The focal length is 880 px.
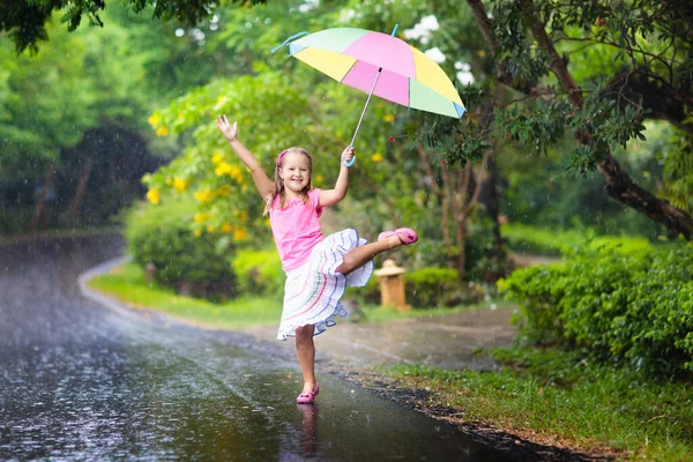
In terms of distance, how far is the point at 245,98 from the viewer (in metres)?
12.8

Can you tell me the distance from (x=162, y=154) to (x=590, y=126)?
1445 inches

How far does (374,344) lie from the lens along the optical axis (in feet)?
33.5

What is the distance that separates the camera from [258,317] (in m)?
14.5

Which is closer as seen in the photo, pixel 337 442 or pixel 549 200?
pixel 337 442

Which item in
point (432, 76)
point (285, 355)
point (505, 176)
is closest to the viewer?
point (432, 76)

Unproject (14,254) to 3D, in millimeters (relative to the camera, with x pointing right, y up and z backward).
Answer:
(-11224, -800, -29703)

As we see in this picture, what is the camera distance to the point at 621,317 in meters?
7.47

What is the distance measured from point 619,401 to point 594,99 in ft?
8.44

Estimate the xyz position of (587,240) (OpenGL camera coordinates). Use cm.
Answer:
(246, -10, -899)

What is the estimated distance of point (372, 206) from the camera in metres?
16.0

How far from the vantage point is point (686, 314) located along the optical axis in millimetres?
6477

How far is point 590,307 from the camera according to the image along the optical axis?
26.3 ft

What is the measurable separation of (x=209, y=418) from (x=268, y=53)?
36.7 feet

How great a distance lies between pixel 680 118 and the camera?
834 centimetres

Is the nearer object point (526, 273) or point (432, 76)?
point (432, 76)

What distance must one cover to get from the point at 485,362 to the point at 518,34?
11.7 feet

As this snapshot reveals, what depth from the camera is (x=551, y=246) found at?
26.2 m

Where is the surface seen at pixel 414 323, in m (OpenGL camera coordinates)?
(0.95, -1.31, -12.35)

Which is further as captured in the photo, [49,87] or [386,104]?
[49,87]

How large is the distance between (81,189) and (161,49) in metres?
22.9

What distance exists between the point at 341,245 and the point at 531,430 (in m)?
1.71

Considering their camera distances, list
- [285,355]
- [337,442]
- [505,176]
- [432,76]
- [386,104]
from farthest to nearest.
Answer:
1. [505,176]
2. [386,104]
3. [285,355]
4. [432,76]
5. [337,442]
